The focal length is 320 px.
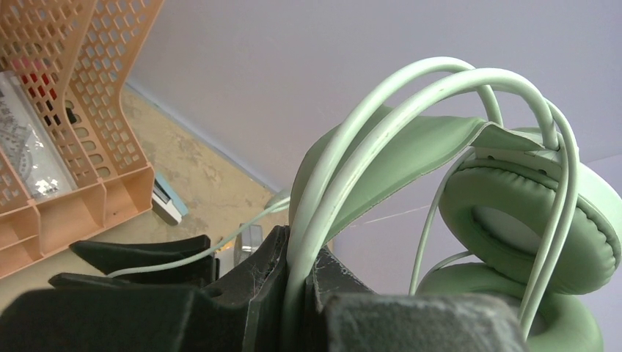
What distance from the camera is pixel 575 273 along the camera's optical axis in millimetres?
177

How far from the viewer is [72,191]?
39.4 centimetres

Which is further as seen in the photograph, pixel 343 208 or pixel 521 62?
pixel 521 62

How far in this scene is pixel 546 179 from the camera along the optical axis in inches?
6.32

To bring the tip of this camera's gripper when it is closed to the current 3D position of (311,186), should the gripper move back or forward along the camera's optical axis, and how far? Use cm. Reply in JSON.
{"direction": "back", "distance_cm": 5.0}

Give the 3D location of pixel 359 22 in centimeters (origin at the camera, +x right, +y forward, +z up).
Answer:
(7.2, 51.5, 25.7)

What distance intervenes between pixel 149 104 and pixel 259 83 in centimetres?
23.2

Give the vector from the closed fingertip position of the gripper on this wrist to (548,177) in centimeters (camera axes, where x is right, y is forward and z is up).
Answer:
(12.7, 1.2, 2.6)

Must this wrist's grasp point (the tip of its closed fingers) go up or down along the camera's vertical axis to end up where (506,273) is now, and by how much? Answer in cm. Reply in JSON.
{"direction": "down", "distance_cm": 4.1}

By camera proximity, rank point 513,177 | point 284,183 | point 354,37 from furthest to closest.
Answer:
point 284,183 > point 354,37 > point 513,177

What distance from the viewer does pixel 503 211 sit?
0.605ft

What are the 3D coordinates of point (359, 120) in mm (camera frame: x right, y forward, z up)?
(14, 100, 19)

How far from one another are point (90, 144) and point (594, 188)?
62.6 cm

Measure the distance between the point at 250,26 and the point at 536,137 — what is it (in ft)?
1.597

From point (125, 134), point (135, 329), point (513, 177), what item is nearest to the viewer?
point (135, 329)

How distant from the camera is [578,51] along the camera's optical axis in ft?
1.785

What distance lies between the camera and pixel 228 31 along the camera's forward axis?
1.742 ft

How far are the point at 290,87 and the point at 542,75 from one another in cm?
47.8

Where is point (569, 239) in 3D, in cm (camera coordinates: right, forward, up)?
(13.8, 16.9, -3.3)

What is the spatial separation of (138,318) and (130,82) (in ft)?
2.335

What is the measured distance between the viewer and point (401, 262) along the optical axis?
0.947m

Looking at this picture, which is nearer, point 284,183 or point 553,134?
point 553,134

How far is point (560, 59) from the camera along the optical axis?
0.558 m

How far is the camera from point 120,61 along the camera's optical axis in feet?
1.486

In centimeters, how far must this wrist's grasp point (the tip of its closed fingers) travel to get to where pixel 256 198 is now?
69.5

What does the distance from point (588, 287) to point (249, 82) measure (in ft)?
1.903

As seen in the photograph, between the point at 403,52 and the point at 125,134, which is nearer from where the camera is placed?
the point at 125,134
